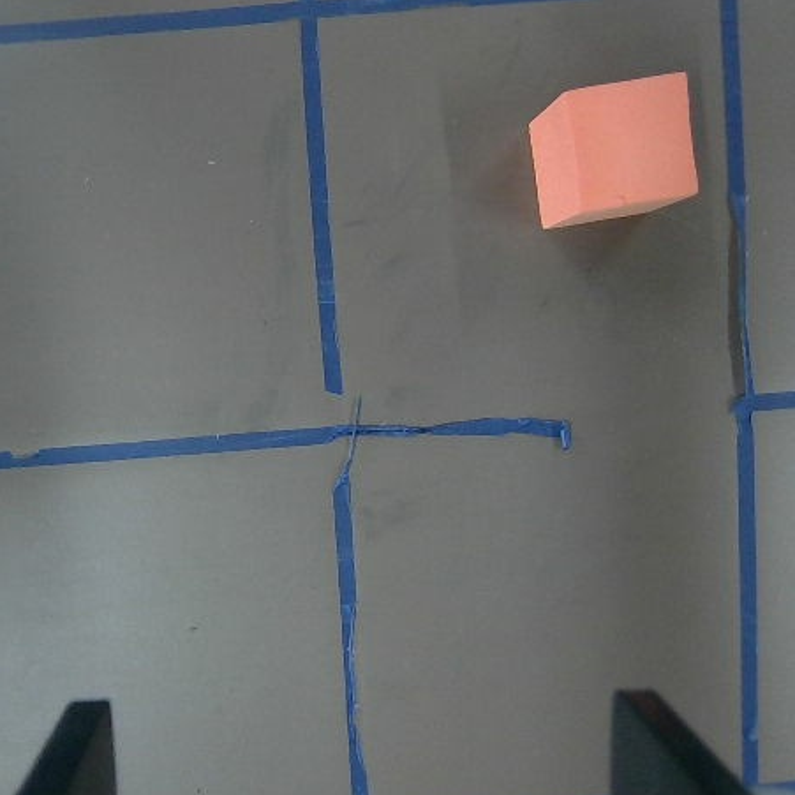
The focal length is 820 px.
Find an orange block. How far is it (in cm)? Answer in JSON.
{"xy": [612, 143], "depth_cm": 40.7}
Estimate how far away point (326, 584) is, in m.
0.485
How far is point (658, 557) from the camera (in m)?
0.484
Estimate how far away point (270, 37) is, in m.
0.457
